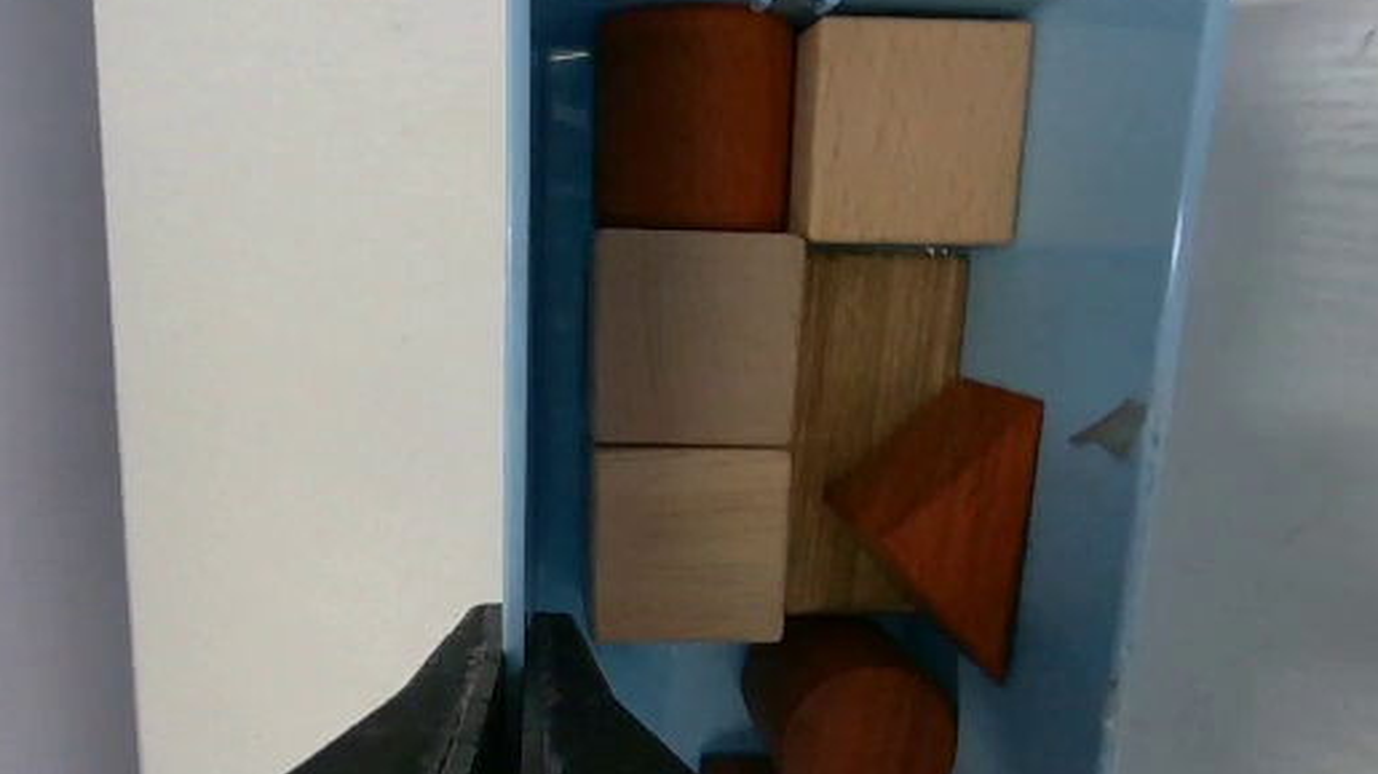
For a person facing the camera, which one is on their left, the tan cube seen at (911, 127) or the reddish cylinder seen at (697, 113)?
The tan cube.

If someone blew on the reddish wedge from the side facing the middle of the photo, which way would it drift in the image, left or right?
Right.

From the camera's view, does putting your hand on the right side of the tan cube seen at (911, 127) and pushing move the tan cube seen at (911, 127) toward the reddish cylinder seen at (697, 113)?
Yes.

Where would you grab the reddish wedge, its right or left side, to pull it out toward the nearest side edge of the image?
Right.

